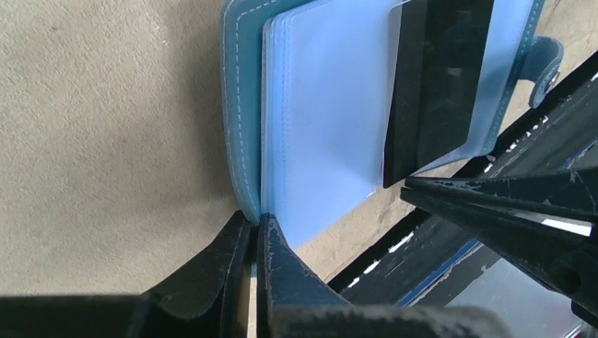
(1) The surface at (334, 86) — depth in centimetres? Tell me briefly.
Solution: 12.8 centimetres, roughly.
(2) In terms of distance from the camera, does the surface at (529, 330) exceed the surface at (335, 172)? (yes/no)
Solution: yes
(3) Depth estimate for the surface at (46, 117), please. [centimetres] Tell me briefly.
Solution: About 10.8 centimetres.
